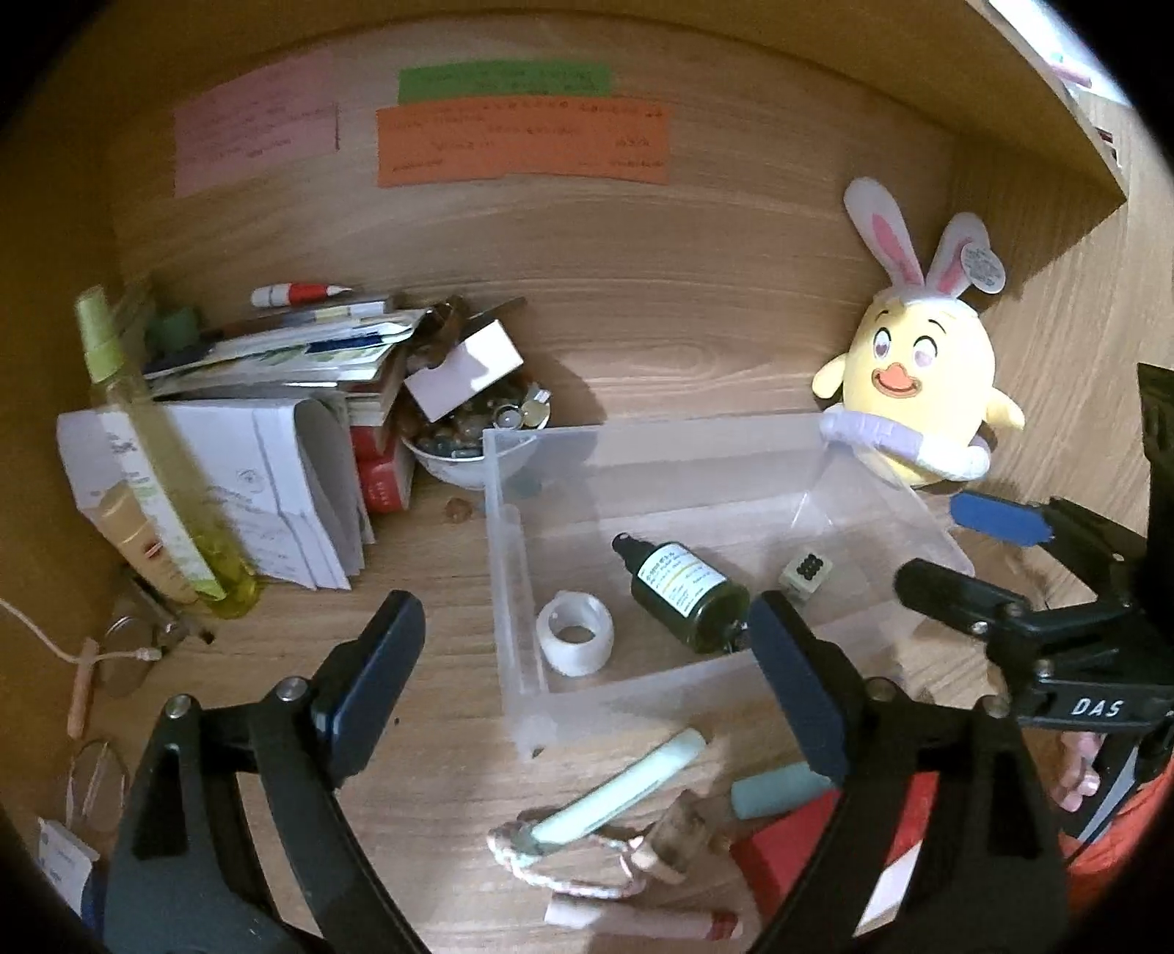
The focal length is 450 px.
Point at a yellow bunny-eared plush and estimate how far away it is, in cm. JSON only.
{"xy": [919, 362], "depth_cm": 28.6}
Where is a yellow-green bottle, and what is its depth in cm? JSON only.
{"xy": [221, 558], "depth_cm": 21.2}
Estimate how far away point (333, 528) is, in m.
0.227
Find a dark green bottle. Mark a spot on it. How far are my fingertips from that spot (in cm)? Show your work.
Where the fingertips would meet: at (585, 591), depth ~ 13.1 cm
Dark green bottle: at (679, 588), depth ~ 21.2 cm
Ahead = object depth - fingertip depth = 21.2 - 13.1 = 8.1 cm
Right of the fingertips ~ 4.5 cm
Down from the fingertips ~ 2.1 cm
Total distance = sqrt(ahead**2 + right**2 + down**2) = sqrt(8.1**2 + 4.5**2 + 2.1**2) = 9.5 cm
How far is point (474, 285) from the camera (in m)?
0.311
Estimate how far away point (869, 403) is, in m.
0.332
